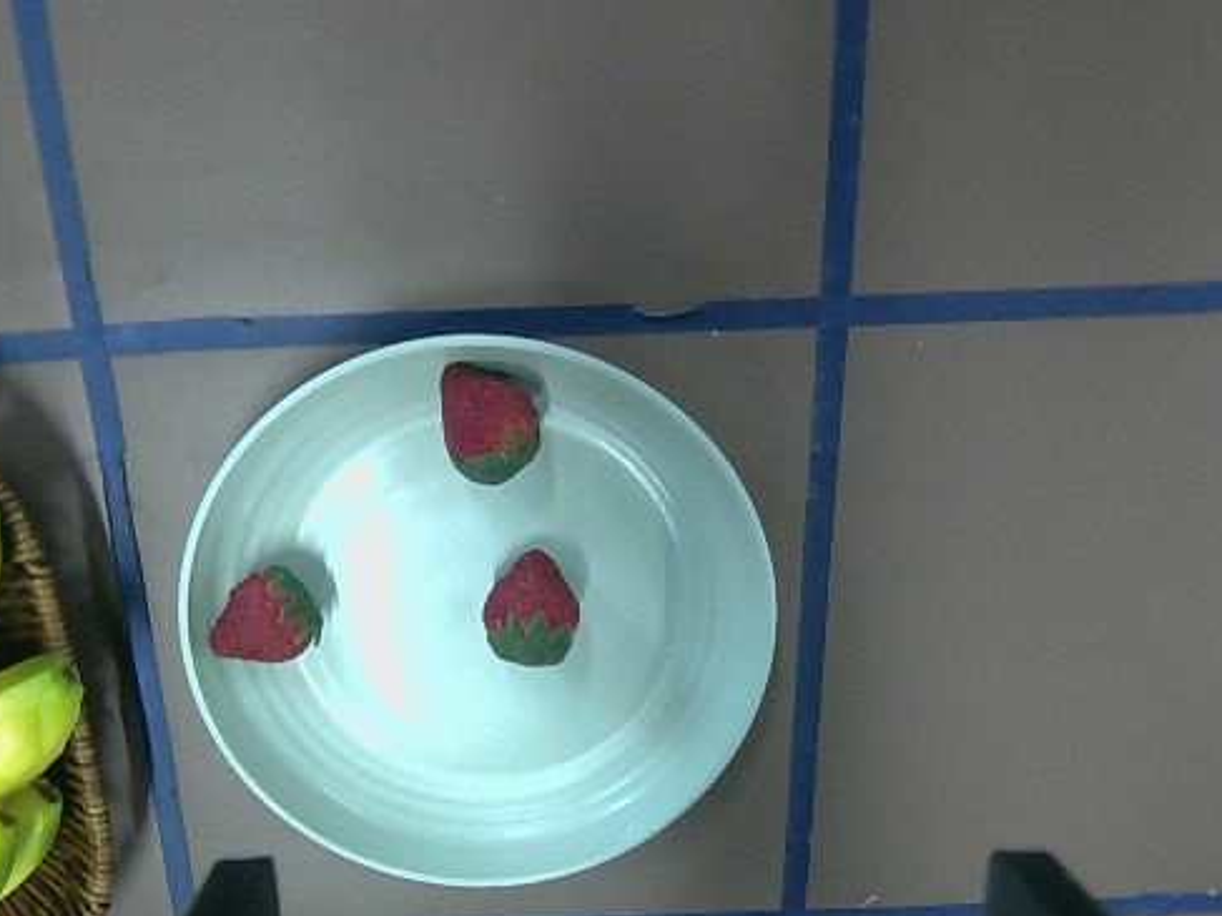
[request] Looking at the picture, what's the actual width of the plate?
[reply] Approximately 195 mm
[request] Looking at the picture, what's the actual width of the strawberry at (533, 613)?
[reply] Approximately 32 mm
[request] How far from the strawberry at (533, 613) is the plate at (432, 759)?
[reply] Approximately 81 mm
